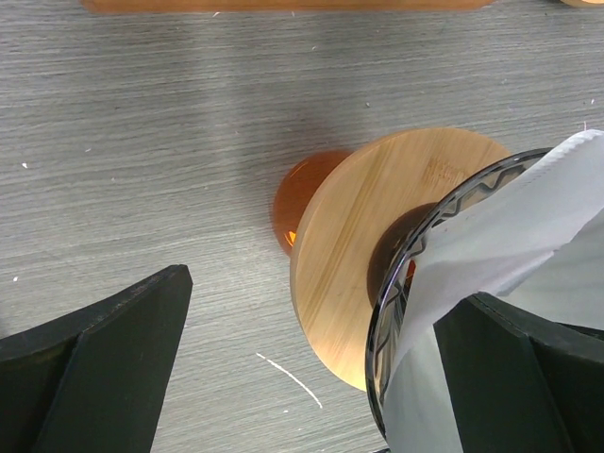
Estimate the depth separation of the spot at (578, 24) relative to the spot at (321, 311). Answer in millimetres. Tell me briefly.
159 millimeters farther.
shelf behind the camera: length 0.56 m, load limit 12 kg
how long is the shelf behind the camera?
the shelf is 0.56 m long.
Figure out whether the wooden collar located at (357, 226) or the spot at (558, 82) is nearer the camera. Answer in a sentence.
It looks like the wooden collar located at (357, 226) is nearer.
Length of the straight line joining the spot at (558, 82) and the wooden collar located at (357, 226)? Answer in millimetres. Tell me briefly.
Around 281 millimeters, point to point.
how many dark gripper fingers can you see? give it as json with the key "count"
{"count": 2}
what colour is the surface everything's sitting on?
the surface is grey.
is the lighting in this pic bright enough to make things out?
yes, bright enough
